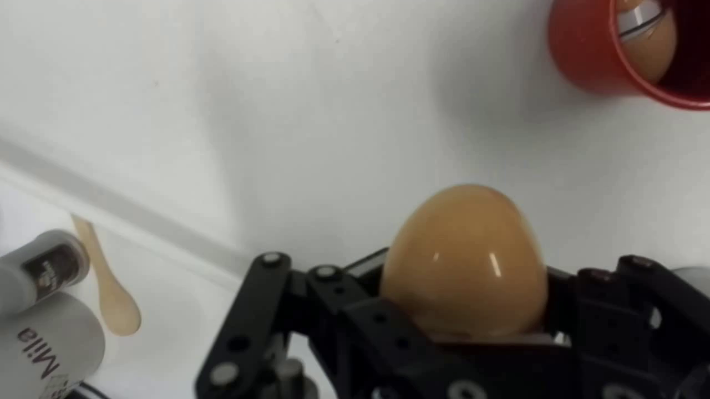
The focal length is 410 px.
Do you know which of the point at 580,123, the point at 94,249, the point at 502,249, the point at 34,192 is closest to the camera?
the point at 502,249

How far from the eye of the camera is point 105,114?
280mm

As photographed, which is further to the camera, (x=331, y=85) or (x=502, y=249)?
(x=331, y=85)

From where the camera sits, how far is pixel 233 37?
0.259 meters

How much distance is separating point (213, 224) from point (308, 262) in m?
0.073

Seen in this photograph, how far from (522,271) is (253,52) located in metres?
0.215

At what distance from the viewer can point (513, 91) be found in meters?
0.248

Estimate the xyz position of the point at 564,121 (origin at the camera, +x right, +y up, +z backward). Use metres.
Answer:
(0.127, 0.049, -0.249)

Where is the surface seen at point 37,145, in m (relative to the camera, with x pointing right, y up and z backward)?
(-0.227, 0.040, -0.291)

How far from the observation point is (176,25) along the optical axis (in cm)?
26.1

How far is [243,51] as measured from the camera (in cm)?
26.0

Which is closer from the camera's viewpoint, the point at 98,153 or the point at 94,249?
the point at 98,153

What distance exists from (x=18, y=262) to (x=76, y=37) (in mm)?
153

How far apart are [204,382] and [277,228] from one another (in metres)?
0.206

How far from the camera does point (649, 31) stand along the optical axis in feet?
0.657

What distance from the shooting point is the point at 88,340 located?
314mm

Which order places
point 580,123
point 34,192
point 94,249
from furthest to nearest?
point 94,249 > point 34,192 > point 580,123

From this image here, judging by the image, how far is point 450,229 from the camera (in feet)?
0.399

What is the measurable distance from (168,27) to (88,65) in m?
0.063

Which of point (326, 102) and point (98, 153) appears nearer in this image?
point (326, 102)

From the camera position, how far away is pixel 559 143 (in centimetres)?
25.2

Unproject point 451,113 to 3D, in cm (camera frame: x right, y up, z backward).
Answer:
(6.0, 5.5, -25.5)

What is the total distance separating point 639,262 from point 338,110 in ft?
0.605
